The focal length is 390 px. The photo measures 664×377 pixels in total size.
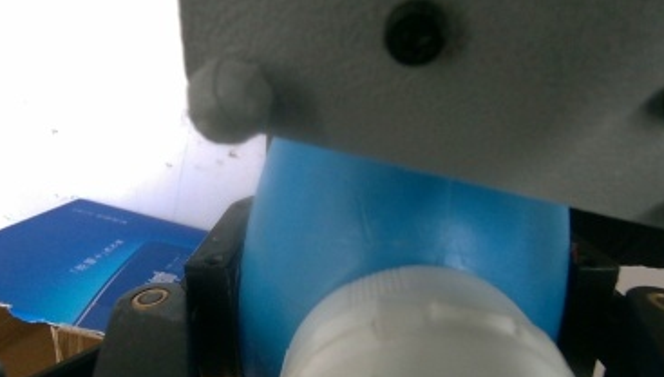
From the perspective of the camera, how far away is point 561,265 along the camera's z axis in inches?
2.95

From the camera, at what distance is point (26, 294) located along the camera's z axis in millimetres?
222

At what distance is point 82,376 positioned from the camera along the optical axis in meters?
0.066

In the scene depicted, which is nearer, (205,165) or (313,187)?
(313,187)

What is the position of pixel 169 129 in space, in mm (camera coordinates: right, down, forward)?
(-141, -51, 344)

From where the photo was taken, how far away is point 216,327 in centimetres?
7.9

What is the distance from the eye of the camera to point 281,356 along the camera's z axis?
72 millimetres

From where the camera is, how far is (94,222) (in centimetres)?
32.5

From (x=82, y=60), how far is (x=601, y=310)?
38.7 centimetres

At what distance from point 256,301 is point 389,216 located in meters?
0.031

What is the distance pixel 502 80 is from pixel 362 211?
0.034 m

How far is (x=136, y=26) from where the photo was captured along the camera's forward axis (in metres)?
0.322

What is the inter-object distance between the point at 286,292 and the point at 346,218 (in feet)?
0.058

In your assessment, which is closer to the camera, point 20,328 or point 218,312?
point 218,312

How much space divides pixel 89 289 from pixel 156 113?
0.160 metres

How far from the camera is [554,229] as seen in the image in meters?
0.074

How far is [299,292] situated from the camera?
0.070m

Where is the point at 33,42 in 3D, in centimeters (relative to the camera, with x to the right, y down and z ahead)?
(-24.5, -12.0, 32.8)

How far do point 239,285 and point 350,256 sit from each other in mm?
27

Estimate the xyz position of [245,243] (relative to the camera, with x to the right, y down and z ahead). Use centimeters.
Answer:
(-1.8, 1.2, 8.2)

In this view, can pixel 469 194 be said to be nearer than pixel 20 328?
Yes
